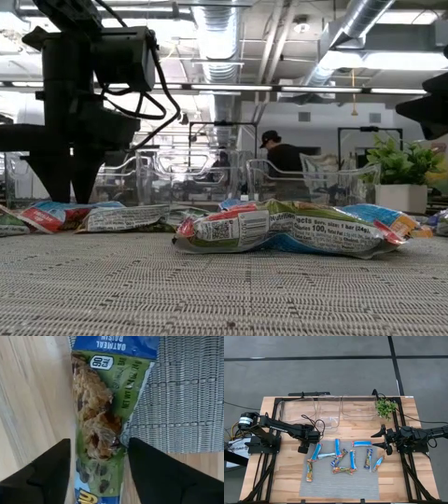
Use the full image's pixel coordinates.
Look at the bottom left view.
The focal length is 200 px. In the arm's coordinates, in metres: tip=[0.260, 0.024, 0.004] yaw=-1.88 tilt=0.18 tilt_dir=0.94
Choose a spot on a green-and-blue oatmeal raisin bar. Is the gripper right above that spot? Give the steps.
Green-and-blue oatmeal raisin bar: pixel (100, 417)
Going straight down, the gripper lands at: (101, 447)
Offset right in the picture ~ 0.000 m
Offset up in the picture ~ 0.022 m
Picture right, in the arm's axes = (cos(yaw), sin(yaw)) = (cos(-1.88), sin(-1.88)) = (-0.304, -0.953)
Picture up, in the arm's axes = (-sin(yaw), cos(yaw)) = (0.953, -0.304)
Move = offset right * picture right + offset up * picture up = 0.000 * (-0.304, -0.953) + 0.022 * (0.953, -0.304) = (0.021, -0.007) m
Target = tip + move = (0.260, 0.024) + (0.021, -0.007) = (0.281, 0.017) m
Distance to move = sqrt(0.021**2 + (-0.007)**2) = 0.022 m
Lined up (within 0.02 m)? 0.022 >= 0.02, so no
